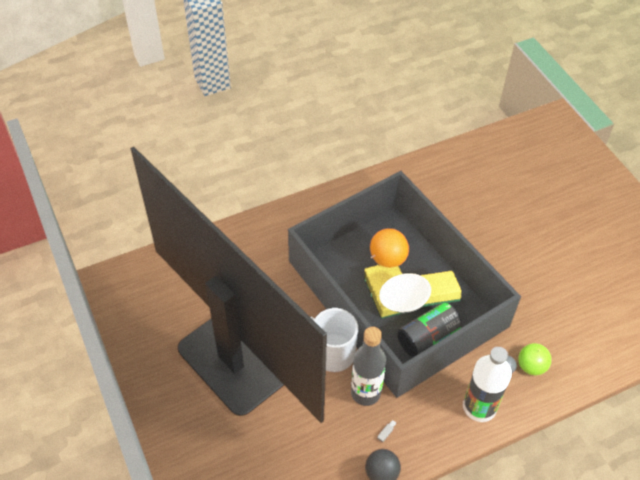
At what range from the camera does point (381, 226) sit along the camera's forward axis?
1952 mm

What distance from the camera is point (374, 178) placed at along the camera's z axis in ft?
6.700

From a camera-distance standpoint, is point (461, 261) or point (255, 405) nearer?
point (255, 405)

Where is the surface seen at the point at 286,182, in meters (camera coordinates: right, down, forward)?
(-0.121, -0.208, 3.077)

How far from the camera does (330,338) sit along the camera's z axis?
1.775 metres

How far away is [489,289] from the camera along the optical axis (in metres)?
1.784

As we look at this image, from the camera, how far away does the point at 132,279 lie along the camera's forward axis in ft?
6.110

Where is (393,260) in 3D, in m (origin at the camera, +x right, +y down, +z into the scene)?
(0.155, 0.043, 1.791)

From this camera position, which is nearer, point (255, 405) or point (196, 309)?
point (255, 405)

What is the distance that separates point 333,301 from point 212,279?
1.063ft

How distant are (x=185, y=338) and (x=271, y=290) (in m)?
0.473

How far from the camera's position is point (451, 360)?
173.1 cm

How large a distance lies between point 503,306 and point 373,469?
0.415 m

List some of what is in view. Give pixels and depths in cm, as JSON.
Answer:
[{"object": "bowl", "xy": [405, 292], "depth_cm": 175.7}, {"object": "can", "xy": [429, 329], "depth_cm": 171.8}]

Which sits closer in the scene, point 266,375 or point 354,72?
point 266,375

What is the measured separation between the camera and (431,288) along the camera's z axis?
69.46 inches

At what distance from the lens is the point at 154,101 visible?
10.875ft

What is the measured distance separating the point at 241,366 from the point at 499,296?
549 millimetres
